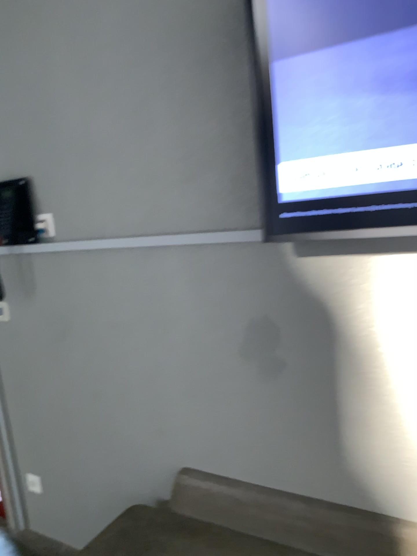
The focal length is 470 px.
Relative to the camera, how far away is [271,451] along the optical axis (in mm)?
1463

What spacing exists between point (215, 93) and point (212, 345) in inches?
29.9

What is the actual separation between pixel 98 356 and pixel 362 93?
4.19ft

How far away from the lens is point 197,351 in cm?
153

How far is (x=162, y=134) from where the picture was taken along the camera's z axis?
4.74 ft

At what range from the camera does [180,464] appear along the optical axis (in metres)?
1.67

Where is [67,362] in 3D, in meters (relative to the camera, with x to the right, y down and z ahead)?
(-0.57, 0.35, 1.88)

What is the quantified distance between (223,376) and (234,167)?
0.65 meters

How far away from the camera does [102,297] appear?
5.62 ft

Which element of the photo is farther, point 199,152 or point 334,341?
point 199,152

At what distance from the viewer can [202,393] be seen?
1559 mm

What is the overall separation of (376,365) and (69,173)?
3.94 ft

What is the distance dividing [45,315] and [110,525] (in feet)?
2.70

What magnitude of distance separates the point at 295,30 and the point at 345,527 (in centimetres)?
133

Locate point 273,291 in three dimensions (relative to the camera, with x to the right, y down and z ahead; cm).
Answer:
(19, 4, 136)

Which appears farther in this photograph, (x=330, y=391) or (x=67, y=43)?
(x=67, y=43)

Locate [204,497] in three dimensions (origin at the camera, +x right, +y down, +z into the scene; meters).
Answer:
(-0.02, 0.74, 1.58)

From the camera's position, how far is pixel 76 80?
1.58 meters

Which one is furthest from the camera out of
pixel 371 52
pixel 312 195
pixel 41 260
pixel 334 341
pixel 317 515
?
pixel 41 260

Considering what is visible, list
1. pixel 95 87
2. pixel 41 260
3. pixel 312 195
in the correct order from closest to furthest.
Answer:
pixel 312 195
pixel 95 87
pixel 41 260

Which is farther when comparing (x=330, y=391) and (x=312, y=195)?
(x=330, y=391)

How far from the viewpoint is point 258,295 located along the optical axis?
54.5 inches

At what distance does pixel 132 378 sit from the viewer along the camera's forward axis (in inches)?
67.4
